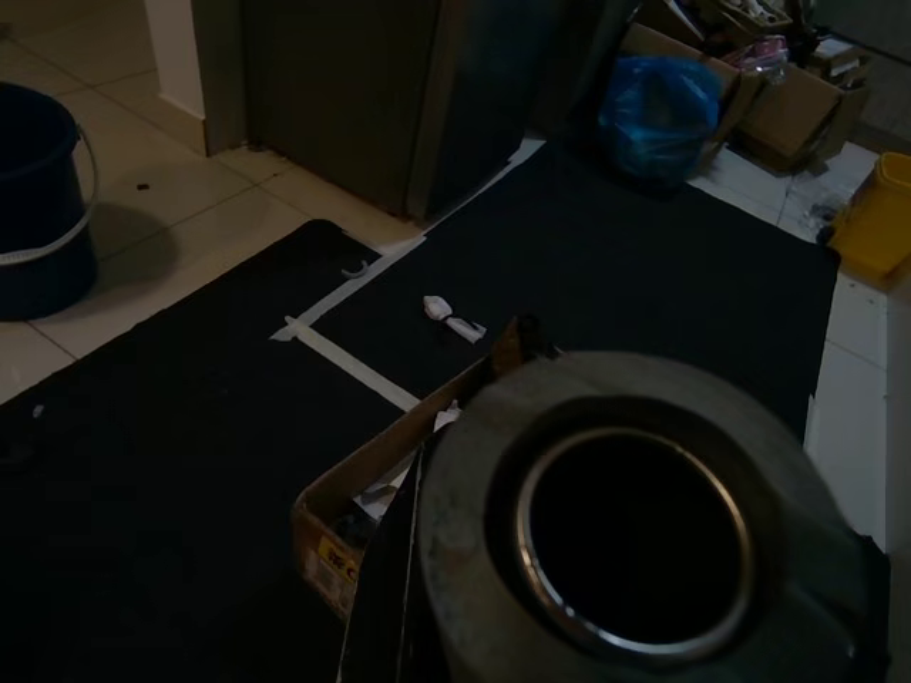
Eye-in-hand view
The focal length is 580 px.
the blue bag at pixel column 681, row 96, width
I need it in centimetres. 27.9 centimetres
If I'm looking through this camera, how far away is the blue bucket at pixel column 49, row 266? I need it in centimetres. 80.0 centimetres
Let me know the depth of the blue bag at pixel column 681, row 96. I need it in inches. 54.2 inches
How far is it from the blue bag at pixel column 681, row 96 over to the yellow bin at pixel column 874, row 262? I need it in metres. 0.620 metres
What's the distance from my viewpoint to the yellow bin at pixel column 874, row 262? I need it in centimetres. 139.1 centimetres
